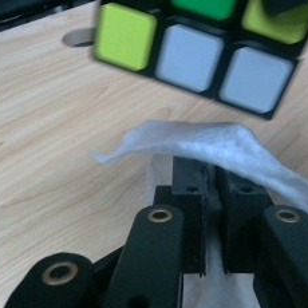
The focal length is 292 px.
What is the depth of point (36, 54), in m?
0.309
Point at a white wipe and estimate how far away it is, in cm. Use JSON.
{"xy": [217, 152], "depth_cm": 9.9}
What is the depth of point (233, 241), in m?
0.080
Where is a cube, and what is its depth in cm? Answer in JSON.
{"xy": [200, 51], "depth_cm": 7.6}
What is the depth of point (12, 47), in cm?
32.0
